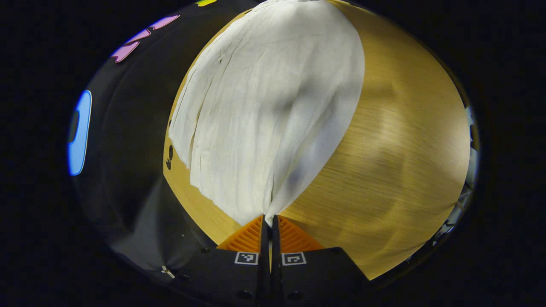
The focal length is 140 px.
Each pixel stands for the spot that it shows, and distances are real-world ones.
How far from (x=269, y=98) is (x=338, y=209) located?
0.140 meters

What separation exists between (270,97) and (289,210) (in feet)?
0.442

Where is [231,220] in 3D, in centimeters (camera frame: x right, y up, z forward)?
(-6.1, -10.7, 17.3)

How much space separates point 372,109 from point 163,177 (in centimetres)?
68.6

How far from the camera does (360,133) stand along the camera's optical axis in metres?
0.089

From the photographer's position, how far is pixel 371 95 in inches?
3.14

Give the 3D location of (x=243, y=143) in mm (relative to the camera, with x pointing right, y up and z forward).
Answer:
(-34, 16, 155)

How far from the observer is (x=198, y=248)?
0.396 metres

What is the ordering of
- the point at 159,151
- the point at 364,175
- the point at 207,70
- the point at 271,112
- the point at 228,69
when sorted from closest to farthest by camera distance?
the point at 364,175 → the point at 271,112 → the point at 228,69 → the point at 207,70 → the point at 159,151

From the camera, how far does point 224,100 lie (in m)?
0.183

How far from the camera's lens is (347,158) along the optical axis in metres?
0.095

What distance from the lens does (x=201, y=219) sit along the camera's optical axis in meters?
0.226

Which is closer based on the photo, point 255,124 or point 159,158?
point 255,124

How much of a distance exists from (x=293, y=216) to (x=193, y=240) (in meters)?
0.598

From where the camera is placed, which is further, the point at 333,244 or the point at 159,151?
the point at 159,151

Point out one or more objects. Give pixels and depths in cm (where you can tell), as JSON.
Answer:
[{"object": "cuffs", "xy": [222, 200], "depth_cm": 18.1}, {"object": "wooden table", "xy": [392, 162]}]

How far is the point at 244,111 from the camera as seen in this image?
6.17 inches

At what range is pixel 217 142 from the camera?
0.186 m
